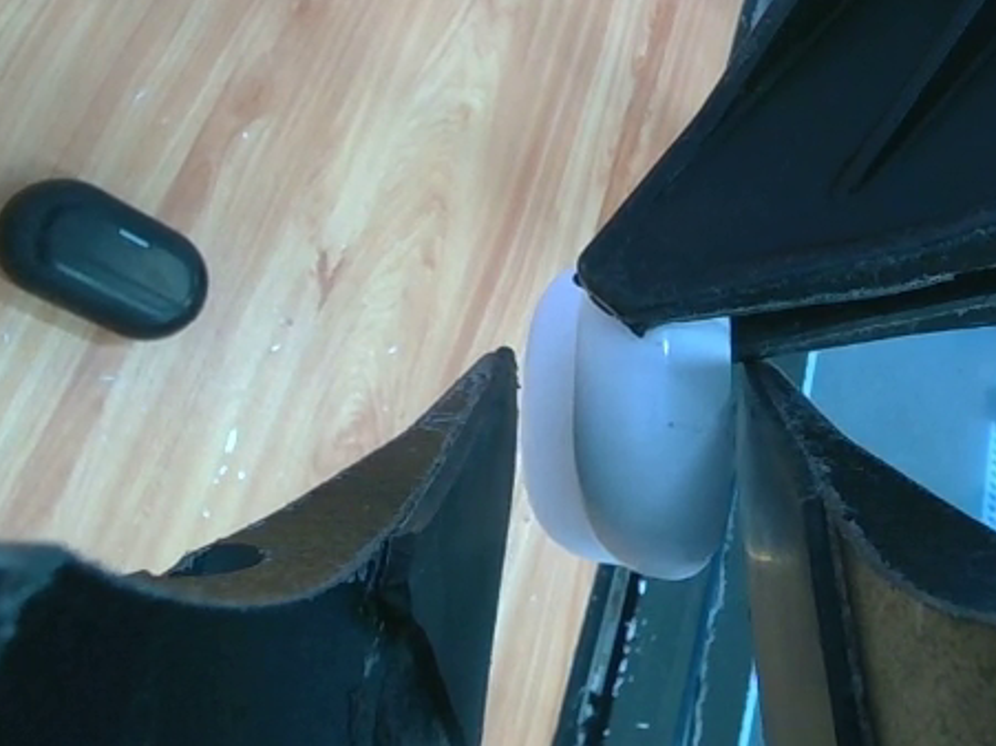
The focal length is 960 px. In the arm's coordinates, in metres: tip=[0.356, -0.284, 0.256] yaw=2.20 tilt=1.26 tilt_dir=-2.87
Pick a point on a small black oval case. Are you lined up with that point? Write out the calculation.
Small black oval case: at (89, 252)
Spot straight below the gripper: (626, 372)
Offset right in the image ≈ -0.011 m
Offset up in the image ≈ 0.050 m
Image right, in the arm's axes = (cos(yaw), sin(yaw)) = (cos(2.20), sin(2.20)) = (-0.589, 0.808)
Image up, in the arm's axes = (-sin(yaw), cos(yaw)) = (-0.808, -0.589)
Move = offset right * image right + offset up * image up = -0.011 * (-0.589, 0.808) + 0.050 * (-0.808, -0.589) = (-0.034, -0.038) m
Target = tip + move = (0.356, -0.284) + (-0.034, -0.038) = (0.322, -0.322) m
Distance to move = sqrt((-0.034)^2 + (-0.038)^2) = 0.051 m
Lined up (within 0.02 m)? 0.051 >= 0.02, so no
